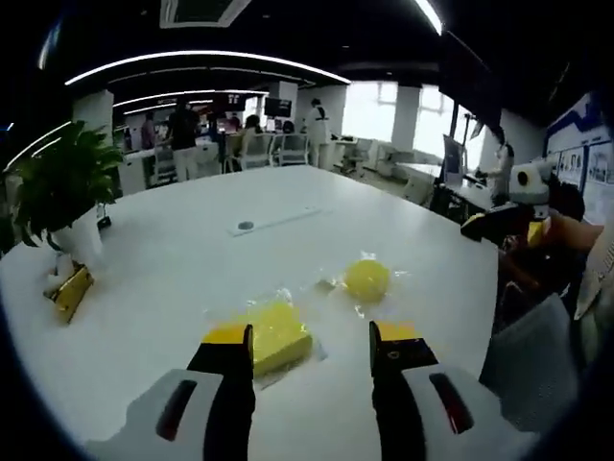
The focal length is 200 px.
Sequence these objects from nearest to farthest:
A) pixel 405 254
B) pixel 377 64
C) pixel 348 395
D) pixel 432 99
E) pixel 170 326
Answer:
pixel 348 395 → pixel 170 326 → pixel 405 254 → pixel 377 64 → pixel 432 99

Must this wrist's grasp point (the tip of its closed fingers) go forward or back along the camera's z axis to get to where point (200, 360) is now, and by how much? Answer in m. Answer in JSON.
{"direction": "back", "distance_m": 0.062}

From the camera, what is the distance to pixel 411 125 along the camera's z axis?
4070mm

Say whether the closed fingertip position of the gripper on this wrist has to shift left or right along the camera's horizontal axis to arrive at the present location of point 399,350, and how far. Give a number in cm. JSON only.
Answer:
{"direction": "right", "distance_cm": 4.1}

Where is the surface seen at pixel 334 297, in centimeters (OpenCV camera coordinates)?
(3.9, 11.3, 32.9)

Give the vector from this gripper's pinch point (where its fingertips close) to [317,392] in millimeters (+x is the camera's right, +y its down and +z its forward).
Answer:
(10, 139, 59)

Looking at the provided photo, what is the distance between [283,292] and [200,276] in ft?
0.526

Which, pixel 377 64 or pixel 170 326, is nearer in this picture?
pixel 170 326

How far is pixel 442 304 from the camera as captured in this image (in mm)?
314

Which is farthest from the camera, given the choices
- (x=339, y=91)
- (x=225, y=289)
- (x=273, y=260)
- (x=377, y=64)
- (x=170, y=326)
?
(x=339, y=91)

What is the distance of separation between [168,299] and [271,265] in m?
0.209

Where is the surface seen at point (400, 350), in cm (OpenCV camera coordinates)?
(3.9, 5.1, 7.0)

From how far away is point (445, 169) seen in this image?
2.506 ft

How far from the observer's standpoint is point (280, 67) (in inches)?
165.92

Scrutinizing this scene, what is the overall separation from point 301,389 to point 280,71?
252.63 inches

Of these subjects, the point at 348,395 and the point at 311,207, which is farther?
the point at 311,207

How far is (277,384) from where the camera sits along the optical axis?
18.7cm

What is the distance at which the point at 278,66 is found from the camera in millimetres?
4161

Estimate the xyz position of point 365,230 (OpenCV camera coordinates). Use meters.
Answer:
(0.150, 0.002, 0.551)

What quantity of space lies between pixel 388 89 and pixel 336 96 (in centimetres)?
166.4

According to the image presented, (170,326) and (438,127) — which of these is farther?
(438,127)

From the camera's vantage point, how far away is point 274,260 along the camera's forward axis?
401 millimetres

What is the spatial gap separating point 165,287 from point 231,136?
302.6 cm

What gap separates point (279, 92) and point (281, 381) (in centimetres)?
698.2

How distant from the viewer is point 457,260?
0.451m

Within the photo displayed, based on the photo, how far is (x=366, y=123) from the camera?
4881 mm

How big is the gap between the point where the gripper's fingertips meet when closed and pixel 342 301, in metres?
0.217
